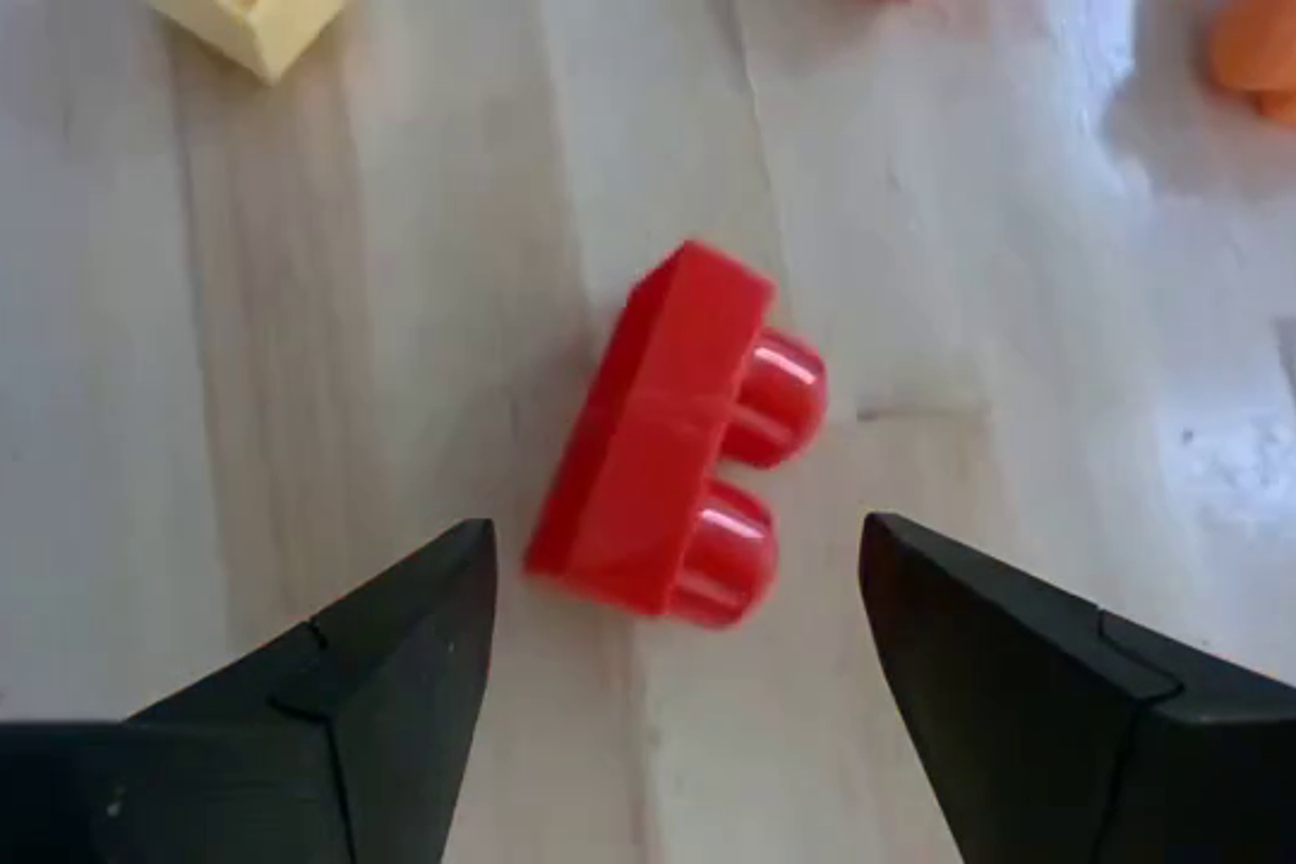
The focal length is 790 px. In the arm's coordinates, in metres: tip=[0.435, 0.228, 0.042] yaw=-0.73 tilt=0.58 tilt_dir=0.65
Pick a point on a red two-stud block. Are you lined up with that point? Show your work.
Red two-stud block: at (675, 445)
Going straight down, the gripper lands at: (674, 566)
Gap right in the picture ≈ 0.000 m
Gap up in the picture ≈ 0.020 m
Picture right, in the arm's axes = (cos(yaw), sin(yaw)) = (cos(-0.73), sin(-0.73)) = (0.745, -0.667)
Picture up, in the arm's axes = (-sin(yaw), cos(yaw)) = (0.667, 0.745)
Move = gap right × picture right + gap up × picture up = 0.000 × (0.745, -0.667) + 0.020 × (0.667, 0.745) = (0.013, 0.015) m
New position = tip + move = (0.435, 0.228) + (0.013, 0.015) = (0.448, 0.243) m
Length of the move = √(0.013² + 0.015²) = 0.01985 m
Lined up (within 0.02 m)? 0.01985 < 0.02, so yes
